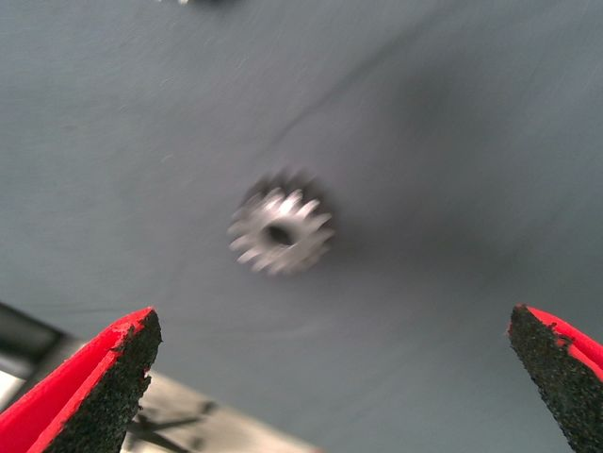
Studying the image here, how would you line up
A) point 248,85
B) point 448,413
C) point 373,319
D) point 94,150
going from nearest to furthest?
point 248,85
point 94,150
point 373,319
point 448,413

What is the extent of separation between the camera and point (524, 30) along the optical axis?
0.126 m

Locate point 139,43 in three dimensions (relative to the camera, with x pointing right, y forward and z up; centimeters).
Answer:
(-6.6, 14.3, 7.5)

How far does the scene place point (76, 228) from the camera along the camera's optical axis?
0.193 m

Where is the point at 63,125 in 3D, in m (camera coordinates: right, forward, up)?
(-0.110, 0.164, 0.049)

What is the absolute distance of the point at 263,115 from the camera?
0.500 feet

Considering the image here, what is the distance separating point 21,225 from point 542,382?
0.790ft

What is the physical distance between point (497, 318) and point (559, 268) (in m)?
0.040

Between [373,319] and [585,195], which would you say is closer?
[585,195]

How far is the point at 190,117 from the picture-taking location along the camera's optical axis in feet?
0.513

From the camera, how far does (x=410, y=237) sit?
17.5 centimetres

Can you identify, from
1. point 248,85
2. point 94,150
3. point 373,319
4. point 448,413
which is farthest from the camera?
point 448,413

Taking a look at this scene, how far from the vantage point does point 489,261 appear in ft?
0.580

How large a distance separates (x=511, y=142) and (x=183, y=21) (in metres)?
0.137

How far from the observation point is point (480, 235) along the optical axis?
0.557 ft

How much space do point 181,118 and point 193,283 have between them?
3.63 inches

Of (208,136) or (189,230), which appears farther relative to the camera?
(189,230)

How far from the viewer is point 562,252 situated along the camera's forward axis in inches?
6.66

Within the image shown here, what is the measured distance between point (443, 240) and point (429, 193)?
26mm

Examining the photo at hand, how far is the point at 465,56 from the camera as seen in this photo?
13.2 centimetres

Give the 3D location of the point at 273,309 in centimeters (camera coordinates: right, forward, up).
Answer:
(-1.8, 20.9, -4.3)

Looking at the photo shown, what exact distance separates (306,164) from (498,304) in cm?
12.5

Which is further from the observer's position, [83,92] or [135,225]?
[135,225]
